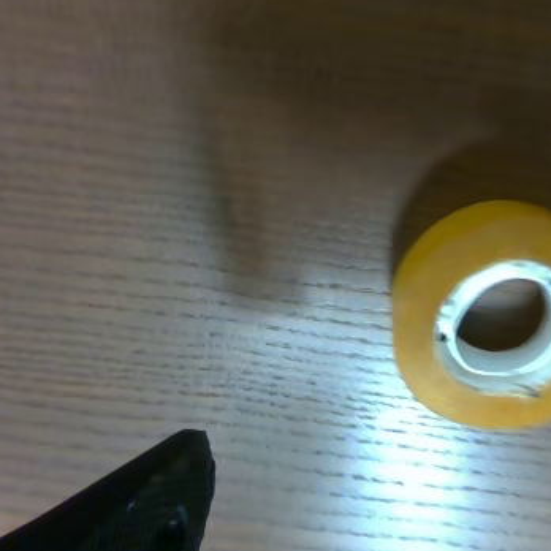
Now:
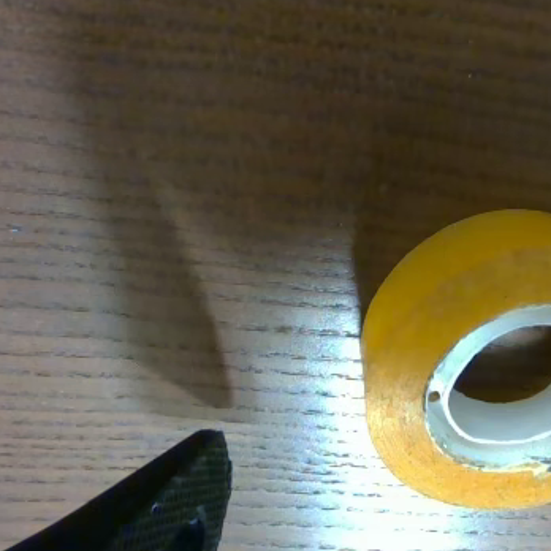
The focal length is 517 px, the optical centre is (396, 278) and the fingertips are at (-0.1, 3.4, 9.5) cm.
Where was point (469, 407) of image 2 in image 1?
[471, 351]
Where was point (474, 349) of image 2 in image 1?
[470, 297]
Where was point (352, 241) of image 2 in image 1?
[389, 220]
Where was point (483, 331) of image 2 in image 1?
[478, 278]
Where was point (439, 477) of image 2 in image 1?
[447, 398]
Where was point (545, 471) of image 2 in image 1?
[528, 396]
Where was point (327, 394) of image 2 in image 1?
[366, 341]
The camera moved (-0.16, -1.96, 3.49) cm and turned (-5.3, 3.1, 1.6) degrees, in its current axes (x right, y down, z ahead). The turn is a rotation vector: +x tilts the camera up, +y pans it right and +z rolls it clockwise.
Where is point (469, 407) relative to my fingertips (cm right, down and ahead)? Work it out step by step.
Match in image 1: (471, 351)
Lens distortion: small
Corrected for the turn = (471, 351) rotated by (5.3, -3.1, -1.6) degrees = (443, 301)
Disparity in y = 301 − 407 = -106 px
Pixels from centre = 301 − 278 = 23 px
Depth = (focal length × move down − pixels from centre × move ahead) ÷ disparity = (517 × (-1.96) − 23 × 3.49) ÷ (-106) = (-1013.32 − 80.27) ÷ (-106) = -1093.59 ÷ (-106) = 10.3 cm
Right of the camera = (x − centre x) × depth ÷ focal length = (469 − 396) × 10.3 ÷ 517 = 1.5 cm
Down from the camera = (y − centre y) × depth ÷ focal length = (407 − 278) × 10.3 ÷ 517 = 2.6 cm
From the fingertips = (right, down, depth) − fingertips = (1.5, 2.6, 10.3) − (-0.1, 3.4, 9.5) = (1.6, -0.8, 0.8) cm
Would the fingertips close on that exact spot? maybe
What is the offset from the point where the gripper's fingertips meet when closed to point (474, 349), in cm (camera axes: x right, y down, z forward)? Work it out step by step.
Match in image 1: (470, 297)
Lens distortion: small
Corrected for the turn = (470, 297) rotated by (5.3, -3.1, -1.6) degrees = (442, 247)
Disparity in y = 247 − 349 = -102 px
Pixels from centre = 247 − 278 = -31 px
Depth = (focal length × move down − pixels from centre × move ahead) ÷ disparity = (517 × (-1.96) − (-31) × 3.49) ÷ (-102) = (-1013.32 − (-108.19)) ÷ (-102) = -905.13 ÷ (-102) = 8.9 cm
Right of the camera = (x − centre x) × depth ÷ focal length = (474 − 396) × 8.9 ÷ 517 = 1.3 cm
Down from the camera = (y − centre y) × depth ÷ focal length = (349 − 278) × 8.9 ÷ 517 = 1.2 cm
From the fingertips = (right, down, depth) − fingertips = (1.3, 1.2, 8.9) − (-0.1, 3.4, 9.5) = (1.4, -2.2, -0.6) cm
Would the fingertips close on that exact spot? no
